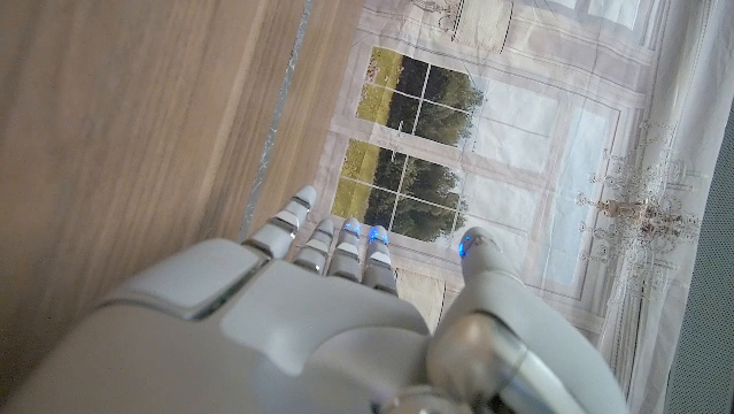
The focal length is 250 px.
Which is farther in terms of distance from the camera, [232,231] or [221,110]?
[232,231]

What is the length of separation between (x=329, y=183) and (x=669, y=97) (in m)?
0.746

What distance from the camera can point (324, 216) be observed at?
1.703 ft

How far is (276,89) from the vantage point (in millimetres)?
251

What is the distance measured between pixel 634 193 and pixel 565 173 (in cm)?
15.4

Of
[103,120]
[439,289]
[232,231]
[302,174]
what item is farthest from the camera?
[439,289]

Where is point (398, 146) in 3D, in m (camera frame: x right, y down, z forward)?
(0.065, -0.115, 0.533)

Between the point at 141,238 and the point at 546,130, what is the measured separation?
66.2cm

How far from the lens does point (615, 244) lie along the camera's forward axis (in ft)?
1.743

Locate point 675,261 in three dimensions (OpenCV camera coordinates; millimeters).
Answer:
(656, 108, 525)

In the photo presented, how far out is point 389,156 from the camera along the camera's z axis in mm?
531

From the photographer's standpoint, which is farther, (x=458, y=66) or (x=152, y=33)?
(x=458, y=66)

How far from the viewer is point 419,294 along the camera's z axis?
1.693 ft

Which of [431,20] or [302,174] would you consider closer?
[302,174]

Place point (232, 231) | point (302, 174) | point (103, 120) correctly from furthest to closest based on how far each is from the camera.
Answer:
point (302, 174) → point (232, 231) → point (103, 120)

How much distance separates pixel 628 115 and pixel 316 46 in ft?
2.203

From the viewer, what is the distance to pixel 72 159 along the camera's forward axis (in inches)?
3.89

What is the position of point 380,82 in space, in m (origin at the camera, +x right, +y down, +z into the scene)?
(0.029, -0.240, 0.541)

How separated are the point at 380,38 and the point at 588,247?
1.978 feet

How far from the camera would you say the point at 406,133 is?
1.758 feet

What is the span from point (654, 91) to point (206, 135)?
843 millimetres

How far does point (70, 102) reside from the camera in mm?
94

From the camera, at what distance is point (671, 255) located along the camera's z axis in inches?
20.79
